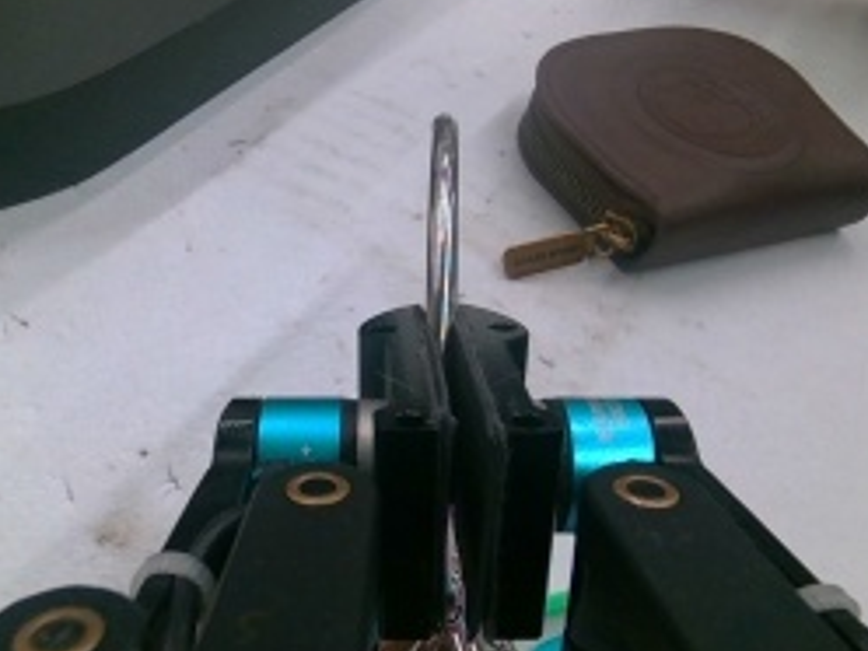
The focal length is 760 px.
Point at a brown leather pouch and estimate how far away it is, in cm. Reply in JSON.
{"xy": [691, 148], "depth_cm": 22.4}
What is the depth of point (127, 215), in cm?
20.4
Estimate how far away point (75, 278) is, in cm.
18.8
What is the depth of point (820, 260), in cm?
24.8
